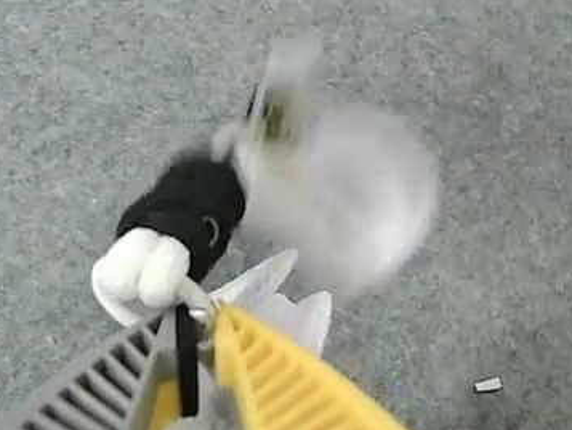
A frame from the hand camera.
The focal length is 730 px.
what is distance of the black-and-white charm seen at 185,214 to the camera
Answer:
14.3 centimetres
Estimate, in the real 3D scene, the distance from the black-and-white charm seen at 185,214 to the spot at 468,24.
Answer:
36.6 centimetres
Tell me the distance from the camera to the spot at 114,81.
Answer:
39.2 centimetres
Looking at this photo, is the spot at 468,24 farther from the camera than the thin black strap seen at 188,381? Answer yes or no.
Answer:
yes
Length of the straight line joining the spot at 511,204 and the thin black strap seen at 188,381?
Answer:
32.1 centimetres
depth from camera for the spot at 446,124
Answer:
42.6 centimetres
